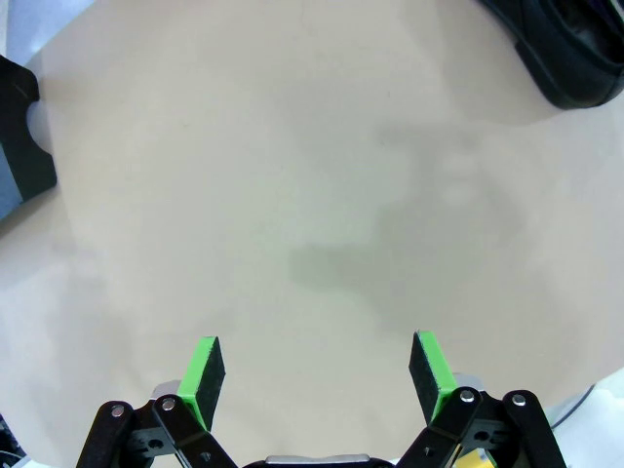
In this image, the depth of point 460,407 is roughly 9 centimetres.
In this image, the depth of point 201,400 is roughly 10 centimetres.
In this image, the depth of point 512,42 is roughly 24 centimetres.
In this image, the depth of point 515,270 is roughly 27 centimetres.
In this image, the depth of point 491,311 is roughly 28 centimetres.
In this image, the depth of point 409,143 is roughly 27 centimetres.
